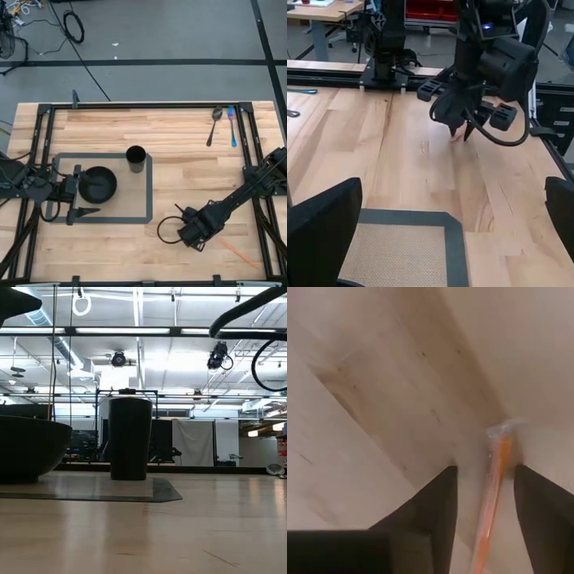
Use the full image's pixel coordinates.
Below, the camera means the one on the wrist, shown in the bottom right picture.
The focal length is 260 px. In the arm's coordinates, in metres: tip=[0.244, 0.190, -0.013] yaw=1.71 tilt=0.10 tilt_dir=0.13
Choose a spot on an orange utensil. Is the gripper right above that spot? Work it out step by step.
Orange utensil: at (491, 489)
Spot straight below the gripper: (488, 474)
Error right in the image ≈ 0.002 m
Error up in the image ≈ -0.008 m
Image right, in the arm's axes = (cos(yaw), sin(yaw)) = (cos(1.71), sin(1.71)) = (-0.139, 0.990)
Image up, in the arm's axes = (-sin(yaw), cos(yaw)) = (-0.990, -0.139)
Move = error right × image right + error up × image up = 0.002 × (-0.139, 0.990) + (-0.008) × (-0.990, -0.139) = (0.008, 0.003) m
Target = tip + move = (0.244, 0.190) + (0.008, 0.003) = (0.252, 0.193) m
Length of the move = √(0.008² + 0.003²) = 0.009 m
Lined up (within 0.02 m)? 0.009 < 0.02, so yes
